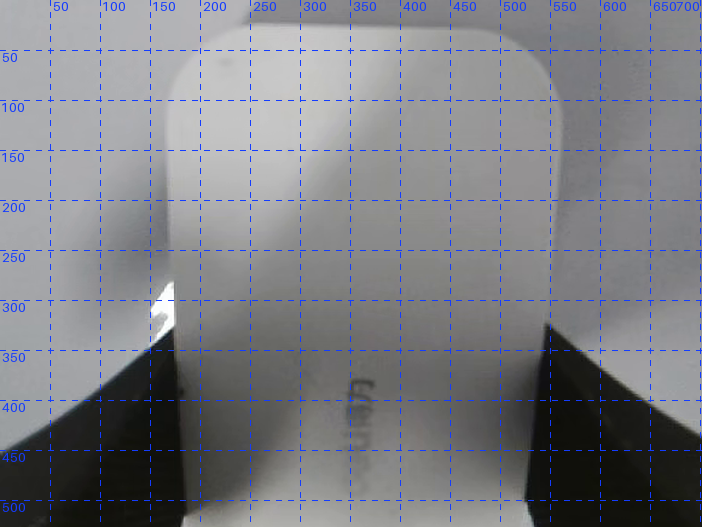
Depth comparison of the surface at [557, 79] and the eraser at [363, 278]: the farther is the surface at [557, 79].
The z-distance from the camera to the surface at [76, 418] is 0.083 m.
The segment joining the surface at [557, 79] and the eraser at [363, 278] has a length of 0.063 m.
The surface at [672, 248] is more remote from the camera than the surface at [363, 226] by 0.037 m.
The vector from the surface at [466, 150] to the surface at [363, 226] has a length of 0.020 m.
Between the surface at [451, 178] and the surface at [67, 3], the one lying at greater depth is the surface at [67, 3].
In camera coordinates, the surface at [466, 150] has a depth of 0.093 m.
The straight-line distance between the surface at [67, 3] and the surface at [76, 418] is 0.088 m.
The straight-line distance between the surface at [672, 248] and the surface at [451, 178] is 0.069 m.
